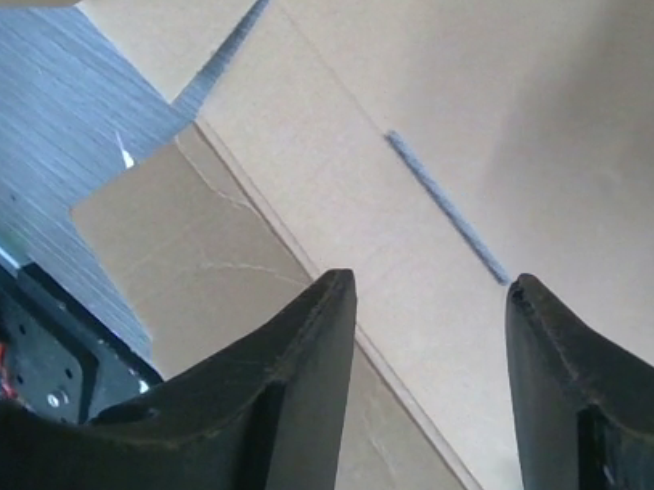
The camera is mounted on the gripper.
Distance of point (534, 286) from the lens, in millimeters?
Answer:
130mm
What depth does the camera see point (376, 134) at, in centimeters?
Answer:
22.3cm
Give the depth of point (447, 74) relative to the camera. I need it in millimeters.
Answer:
198mm
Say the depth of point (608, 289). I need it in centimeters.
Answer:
18.9cm
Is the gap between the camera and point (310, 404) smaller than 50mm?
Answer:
no
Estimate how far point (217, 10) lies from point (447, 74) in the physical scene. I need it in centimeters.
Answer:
9.4cm
